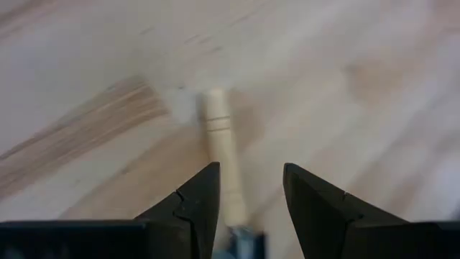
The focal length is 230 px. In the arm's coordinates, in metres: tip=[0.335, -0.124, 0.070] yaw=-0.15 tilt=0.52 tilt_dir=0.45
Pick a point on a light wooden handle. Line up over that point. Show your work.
Light wooden handle: pixel (221, 136)
Going straight down, the gripper lands at: (200, 149)
Gap right in the image ≈ 0.018 m
Gap up in the image ≈ 0.011 m
Image right, in the arm's axes = (cos(yaw), sin(yaw)) = (cos(-0.15), sin(-0.15)) = (0.989, -0.149)
Image up, in the arm's axes = (-sin(yaw), cos(yaw)) = (0.149, 0.989)
Move = gap right * image right + gap up * image up = 0.018 * (0.989, -0.149) + 0.011 * (0.149, 0.989) = (0.019, 0.008) m
New position = tip + move = (0.335, -0.124) + (0.019, 0.008) = (0.354, -0.116) m
Length of the move = sqrt(0.019^2 + 0.008^2) = 0.021 m
Lined up already (within 0.02 m)? 0.021 >= 0.02, so no
